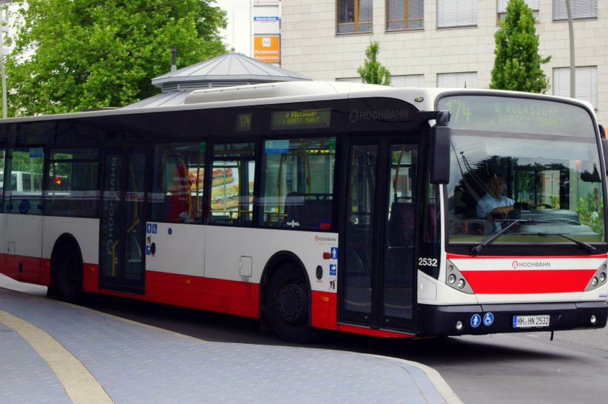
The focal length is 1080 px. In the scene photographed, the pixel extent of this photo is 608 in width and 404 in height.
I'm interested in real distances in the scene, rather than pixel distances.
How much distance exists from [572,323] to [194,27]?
39491 mm

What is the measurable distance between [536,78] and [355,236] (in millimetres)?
20800

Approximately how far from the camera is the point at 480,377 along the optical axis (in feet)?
33.6

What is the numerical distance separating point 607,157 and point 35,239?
1014cm

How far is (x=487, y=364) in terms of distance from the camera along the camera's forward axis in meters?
11.2

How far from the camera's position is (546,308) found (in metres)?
11.3

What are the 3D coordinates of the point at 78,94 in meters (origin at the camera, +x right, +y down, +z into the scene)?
(-10.05, -4.80, 48.11)

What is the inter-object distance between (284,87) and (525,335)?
15.2 ft

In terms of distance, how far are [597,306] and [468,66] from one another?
33885 mm

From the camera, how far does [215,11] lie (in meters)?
58.7

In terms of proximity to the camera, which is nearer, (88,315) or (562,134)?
(562,134)

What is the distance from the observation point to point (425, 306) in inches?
425

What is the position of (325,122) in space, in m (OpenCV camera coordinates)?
(0.24, -0.92, 12.37)

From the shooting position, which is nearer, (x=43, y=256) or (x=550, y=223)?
(x=550, y=223)

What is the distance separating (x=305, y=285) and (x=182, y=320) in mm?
3609

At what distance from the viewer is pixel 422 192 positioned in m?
11.0

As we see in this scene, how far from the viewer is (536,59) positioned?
31067 millimetres

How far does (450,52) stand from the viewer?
147 feet

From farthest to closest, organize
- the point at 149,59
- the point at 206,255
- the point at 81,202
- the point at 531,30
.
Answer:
the point at 149,59, the point at 531,30, the point at 81,202, the point at 206,255

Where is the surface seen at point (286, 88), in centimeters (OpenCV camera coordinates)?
(-22, -143, 1351)

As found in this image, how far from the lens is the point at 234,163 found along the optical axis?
45.3 feet

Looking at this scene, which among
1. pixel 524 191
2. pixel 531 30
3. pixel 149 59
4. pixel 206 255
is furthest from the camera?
pixel 149 59

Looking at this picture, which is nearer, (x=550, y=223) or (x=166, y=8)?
(x=550, y=223)
